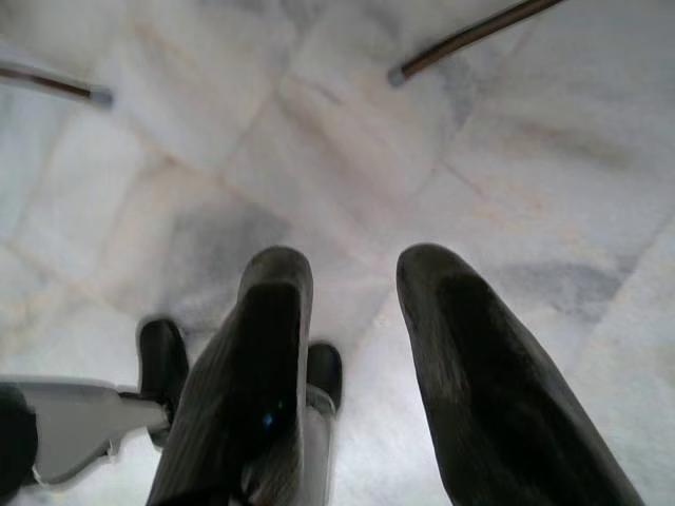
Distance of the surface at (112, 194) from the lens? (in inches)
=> Approximately 27.4 in
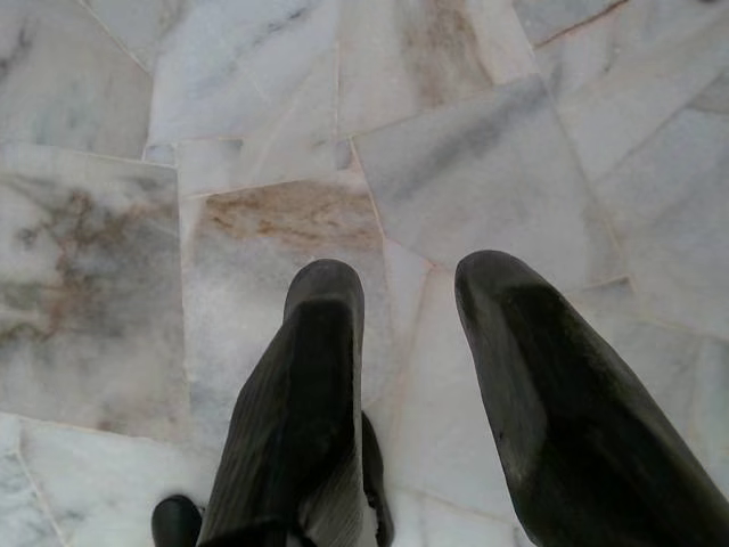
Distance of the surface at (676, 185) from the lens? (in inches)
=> Approximately 27.5 in
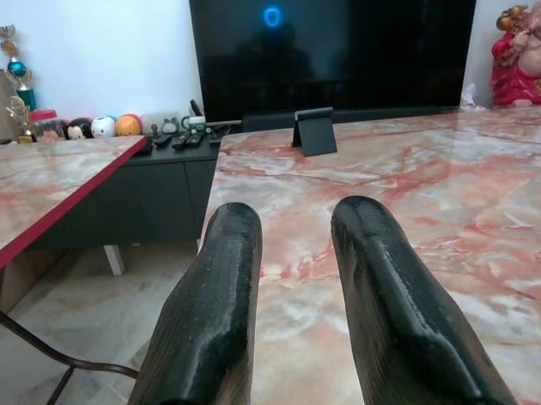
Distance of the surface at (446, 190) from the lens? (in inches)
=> Approximately 18.0 in
